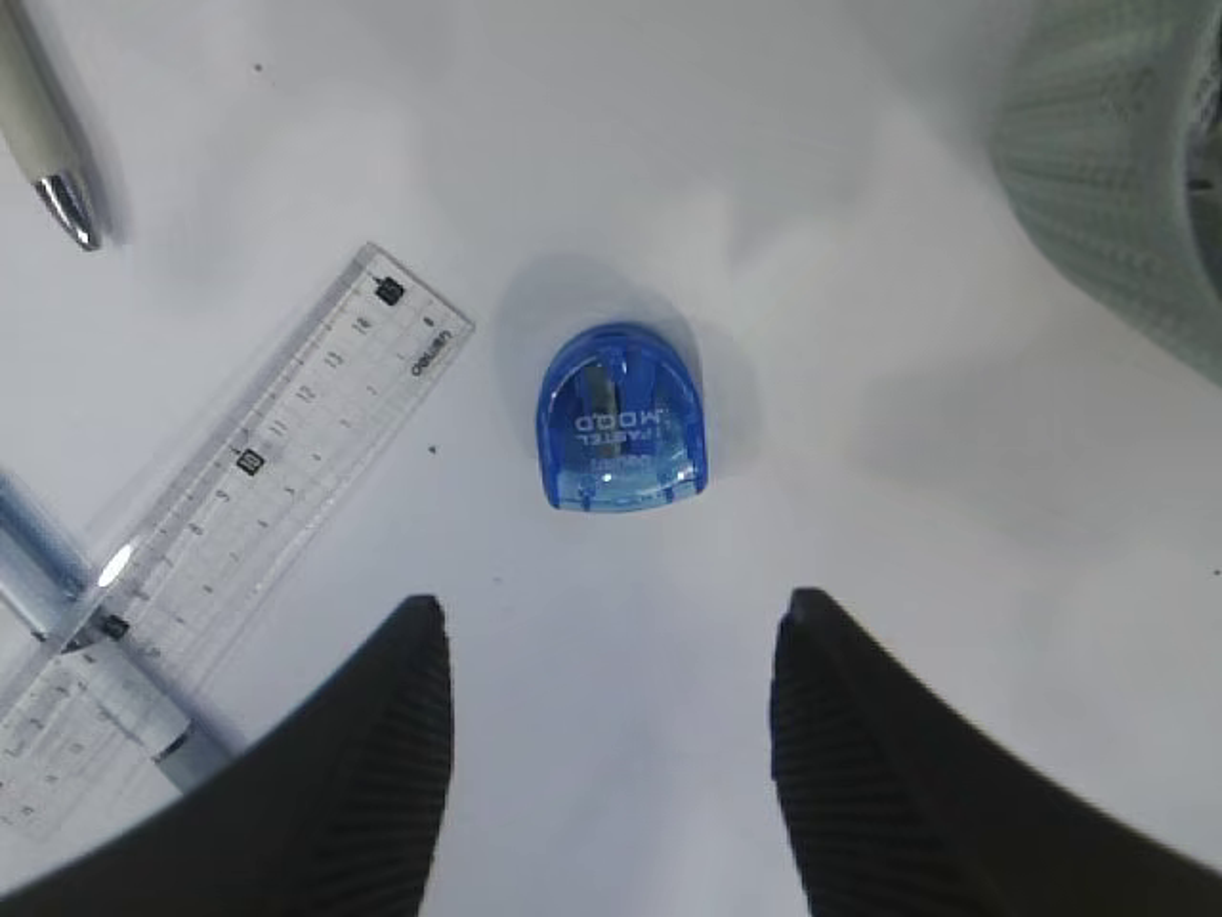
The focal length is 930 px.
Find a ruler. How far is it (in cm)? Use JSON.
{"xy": [180, 593], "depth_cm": 22.3}
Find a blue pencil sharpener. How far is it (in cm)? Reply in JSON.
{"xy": [621, 415], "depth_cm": 19.7}
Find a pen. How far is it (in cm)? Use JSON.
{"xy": [41, 142], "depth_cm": 19.1}
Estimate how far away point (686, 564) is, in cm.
22.4
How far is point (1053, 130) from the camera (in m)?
0.152
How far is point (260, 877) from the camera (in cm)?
6.4
